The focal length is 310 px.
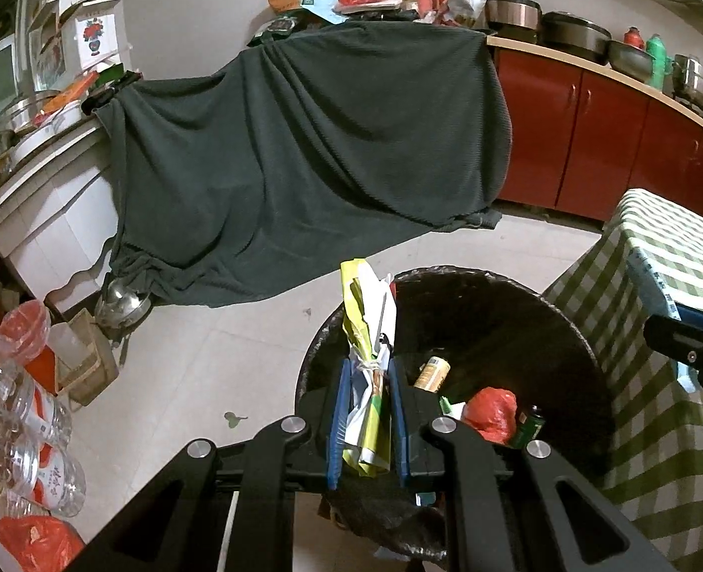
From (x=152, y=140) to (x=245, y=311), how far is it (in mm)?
783

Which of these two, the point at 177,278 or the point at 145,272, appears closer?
the point at 145,272

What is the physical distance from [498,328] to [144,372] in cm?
102.5

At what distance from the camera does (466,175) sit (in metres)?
1.129

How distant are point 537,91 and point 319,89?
0.850 meters

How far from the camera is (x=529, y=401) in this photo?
0.224 metres

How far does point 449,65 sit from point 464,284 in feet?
3.433

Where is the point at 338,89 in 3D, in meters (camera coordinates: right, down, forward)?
(-0.062, -0.776, 1.042)

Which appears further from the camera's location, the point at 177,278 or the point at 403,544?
the point at 177,278

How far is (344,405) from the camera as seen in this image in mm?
91

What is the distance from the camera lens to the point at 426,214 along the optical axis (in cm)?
121.7

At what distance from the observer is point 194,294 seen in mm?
1050

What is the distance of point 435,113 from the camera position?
1012 millimetres

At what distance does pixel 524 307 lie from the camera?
0.239 meters

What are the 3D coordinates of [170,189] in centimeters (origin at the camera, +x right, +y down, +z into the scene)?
(-71.4, -37.7, 101.4)

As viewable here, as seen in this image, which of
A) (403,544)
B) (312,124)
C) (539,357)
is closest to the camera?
(403,544)

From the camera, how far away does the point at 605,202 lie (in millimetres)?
991

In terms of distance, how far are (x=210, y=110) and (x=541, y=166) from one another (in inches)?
56.33

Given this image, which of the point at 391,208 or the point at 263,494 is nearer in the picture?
the point at 263,494

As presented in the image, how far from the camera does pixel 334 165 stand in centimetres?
122.2

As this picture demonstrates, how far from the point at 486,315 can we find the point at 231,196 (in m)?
1.164

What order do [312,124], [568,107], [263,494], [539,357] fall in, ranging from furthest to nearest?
[312,124] → [568,107] → [539,357] → [263,494]

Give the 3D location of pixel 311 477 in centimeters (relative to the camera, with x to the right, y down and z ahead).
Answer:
(-1.0, 4.4, 6.1)
